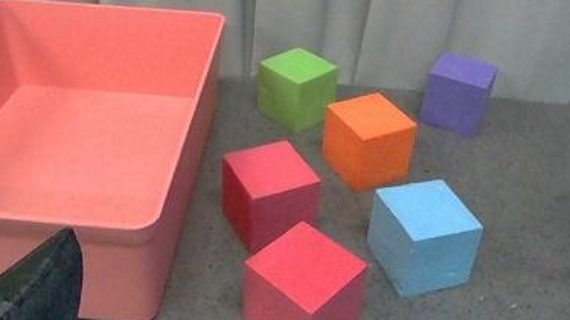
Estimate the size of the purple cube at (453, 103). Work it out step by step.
True size ≈ 8.0 cm
Endpoints: (446, 129), (467, 57)
Size in pixels = sqrt((467 - 446)^2 + (129 - 57)^2) = 75 px
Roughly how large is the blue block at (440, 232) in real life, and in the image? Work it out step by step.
True size ≈ 8.7 cm
Endpoints: (371, 248), (479, 223)
Size in pixels = sqrt((479 - 371)^2 + (248 - 223)^2) = 111 px
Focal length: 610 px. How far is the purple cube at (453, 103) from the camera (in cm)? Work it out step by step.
Distance from the camera = focal length * true size / size in pixels = 610 * 8.0 / 75 = 65.1 cm
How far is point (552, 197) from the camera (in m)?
0.573
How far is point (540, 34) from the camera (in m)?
0.675
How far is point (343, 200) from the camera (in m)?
0.551
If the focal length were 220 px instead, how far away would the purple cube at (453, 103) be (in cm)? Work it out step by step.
Distance from the camera = focal length * true size / size in pixels = 220 * 8.0 / 75 = 23.5 cm
